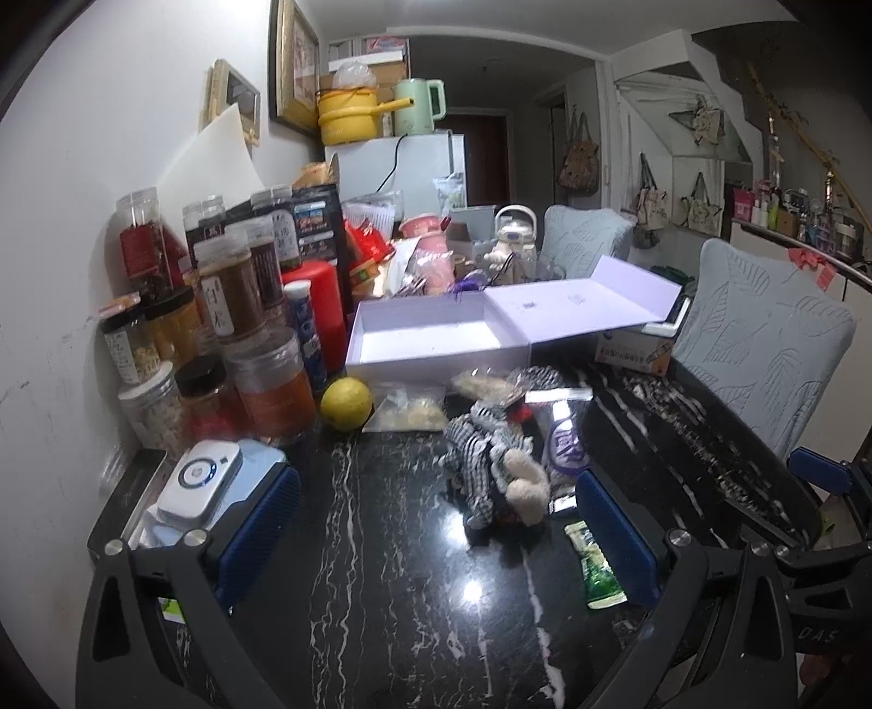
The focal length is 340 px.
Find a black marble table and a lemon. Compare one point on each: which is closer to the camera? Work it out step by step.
Black marble table: at (382, 573), depth: about 21.4 cm
Lemon: at (346, 405), depth: about 33.4 cm
Depths: 21.4 < 33.4
Closer to the camera: black marble table
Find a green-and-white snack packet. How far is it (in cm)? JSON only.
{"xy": [594, 568], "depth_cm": 19.3}
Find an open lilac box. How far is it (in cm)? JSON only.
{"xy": [431, 341], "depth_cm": 53.2}
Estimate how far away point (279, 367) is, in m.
0.307
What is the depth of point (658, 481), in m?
0.259
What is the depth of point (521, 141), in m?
3.105
